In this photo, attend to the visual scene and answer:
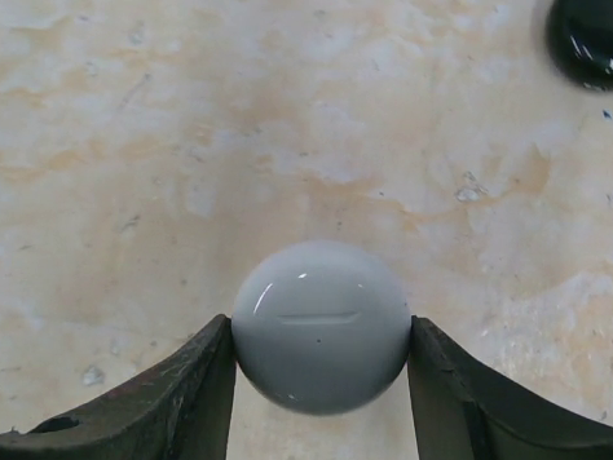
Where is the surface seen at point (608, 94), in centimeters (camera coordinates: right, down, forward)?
(12.0, -5.4, 19.5)

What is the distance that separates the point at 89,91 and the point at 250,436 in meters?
0.16

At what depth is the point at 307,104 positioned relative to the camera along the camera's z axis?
0.692 feet

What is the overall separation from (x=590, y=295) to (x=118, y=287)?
190 mm

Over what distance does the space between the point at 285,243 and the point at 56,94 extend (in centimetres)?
11.8

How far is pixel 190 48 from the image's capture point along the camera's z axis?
0.723 ft

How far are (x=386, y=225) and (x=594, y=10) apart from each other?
109 mm

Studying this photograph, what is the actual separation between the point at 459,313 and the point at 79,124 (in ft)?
0.58

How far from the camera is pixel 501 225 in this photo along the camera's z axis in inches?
7.68

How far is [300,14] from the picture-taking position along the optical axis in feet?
0.71

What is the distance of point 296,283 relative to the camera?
0.429ft

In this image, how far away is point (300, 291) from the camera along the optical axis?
130 millimetres

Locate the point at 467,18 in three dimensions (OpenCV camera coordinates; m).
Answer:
(0.066, -0.086, 0.206)

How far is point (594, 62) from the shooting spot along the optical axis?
181 millimetres

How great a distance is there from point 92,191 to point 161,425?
0.529 ft

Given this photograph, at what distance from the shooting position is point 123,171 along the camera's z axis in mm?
219

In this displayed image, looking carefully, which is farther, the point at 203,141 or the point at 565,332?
the point at 203,141

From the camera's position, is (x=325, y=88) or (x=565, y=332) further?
(x=325, y=88)

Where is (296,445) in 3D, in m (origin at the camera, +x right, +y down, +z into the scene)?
(-0.004, 0.085, 0.197)

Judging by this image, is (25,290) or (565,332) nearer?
(565,332)

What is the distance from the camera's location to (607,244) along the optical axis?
189 mm
